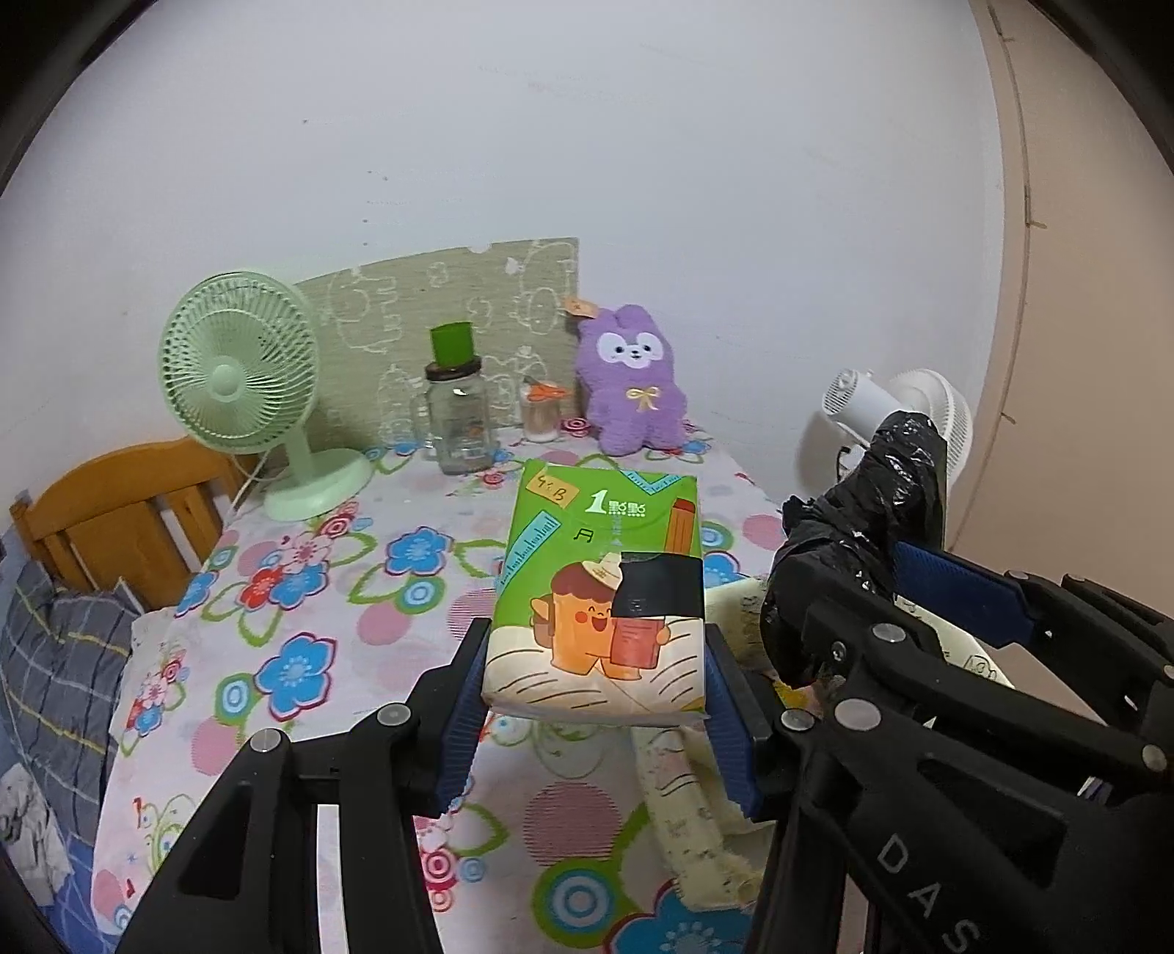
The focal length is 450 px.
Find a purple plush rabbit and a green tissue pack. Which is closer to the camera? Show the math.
Purple plush rabbit: at (633, 386), depth: about 56.8 cm
Green tissue pack: at (604, 588), depth: about 10.8 cm
Depths: 10.8 < 56.8
Closer: green tissue pack
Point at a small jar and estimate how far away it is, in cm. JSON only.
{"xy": [541, 412], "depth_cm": 60.8}
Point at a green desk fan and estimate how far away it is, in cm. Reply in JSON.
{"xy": [243, 375], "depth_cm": 34.6}
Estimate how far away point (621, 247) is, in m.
0.58
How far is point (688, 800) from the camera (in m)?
0.15
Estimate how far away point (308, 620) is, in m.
0.35
